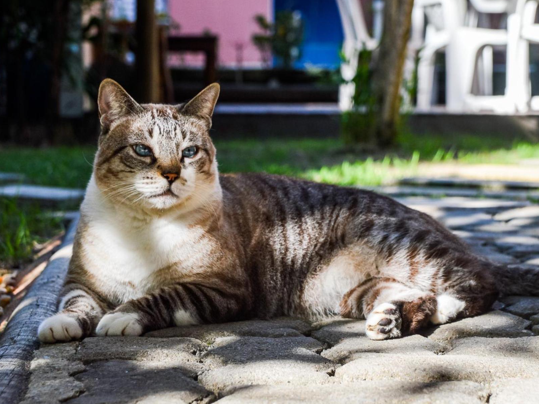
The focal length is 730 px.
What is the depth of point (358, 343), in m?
2.33
